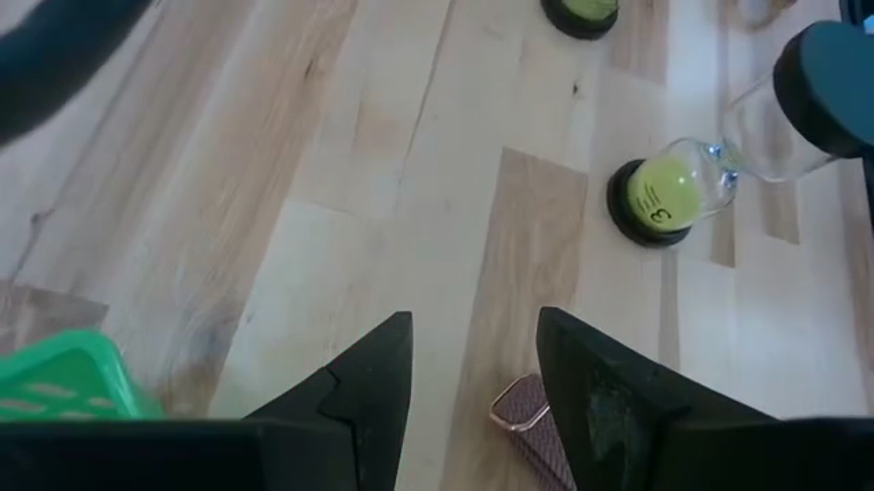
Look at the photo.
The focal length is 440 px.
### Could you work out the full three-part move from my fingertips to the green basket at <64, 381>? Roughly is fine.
left 10 centimetres / down 1 centimetre / back 1 centimetre

